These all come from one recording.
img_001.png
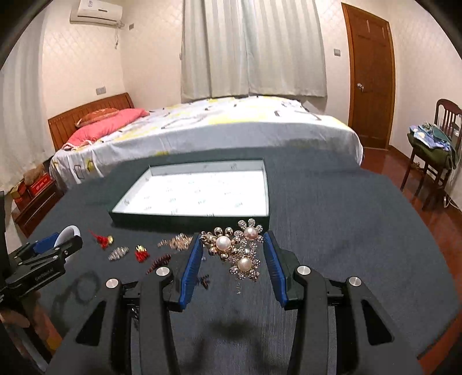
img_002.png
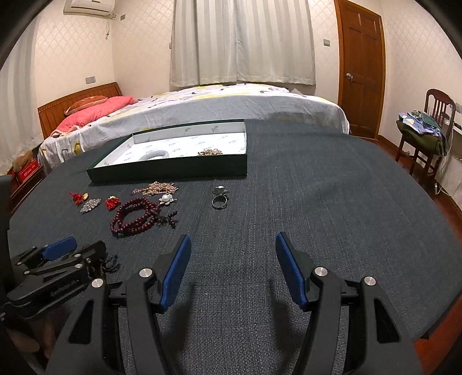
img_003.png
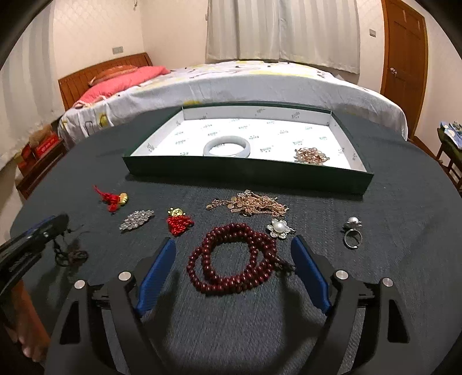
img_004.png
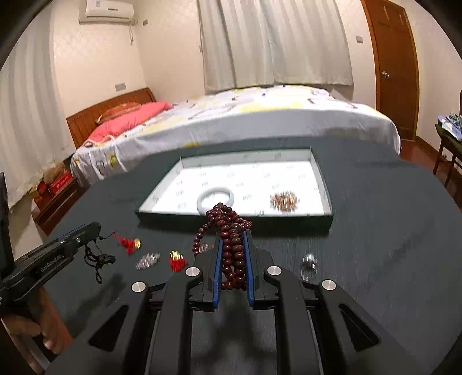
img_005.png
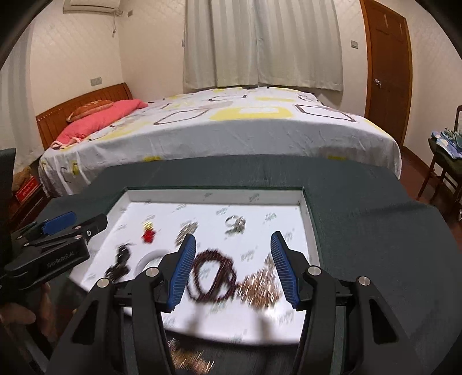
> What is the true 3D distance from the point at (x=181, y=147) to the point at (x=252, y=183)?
Approx. 27.6 cm
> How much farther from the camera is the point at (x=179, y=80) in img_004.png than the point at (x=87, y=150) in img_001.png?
104.9 cm
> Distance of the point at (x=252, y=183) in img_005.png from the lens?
Approx. 36.5 cm
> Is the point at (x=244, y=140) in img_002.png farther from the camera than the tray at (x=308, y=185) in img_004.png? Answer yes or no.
Yes
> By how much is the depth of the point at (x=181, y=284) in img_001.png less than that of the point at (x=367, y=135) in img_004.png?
41.3 cm
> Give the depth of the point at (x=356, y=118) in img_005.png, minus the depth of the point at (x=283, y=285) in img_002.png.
38.9 cm
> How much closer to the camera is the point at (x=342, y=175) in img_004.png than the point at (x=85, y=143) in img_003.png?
10.0 cm
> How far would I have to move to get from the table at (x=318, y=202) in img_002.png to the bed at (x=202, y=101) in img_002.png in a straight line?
Approx. 59.5 cm
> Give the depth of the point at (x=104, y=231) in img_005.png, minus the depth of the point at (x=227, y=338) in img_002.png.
14.8 cm
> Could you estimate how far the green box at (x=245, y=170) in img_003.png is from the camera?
Approx. 19.1 cm
